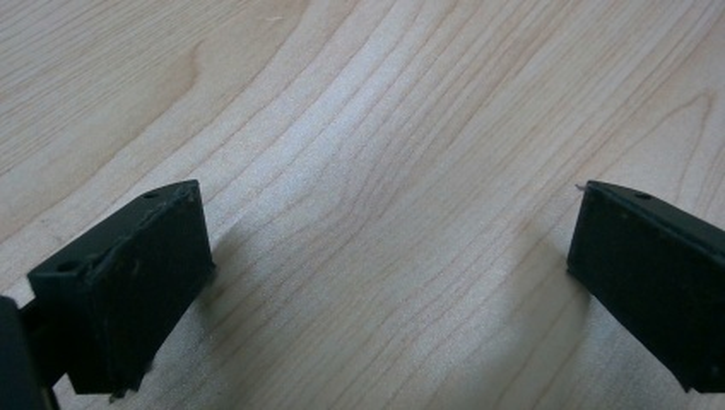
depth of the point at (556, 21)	13.3 centimetres
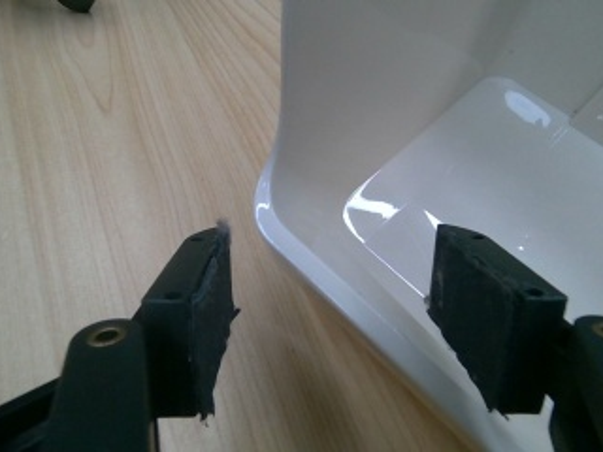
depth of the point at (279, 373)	14.4 centimetres
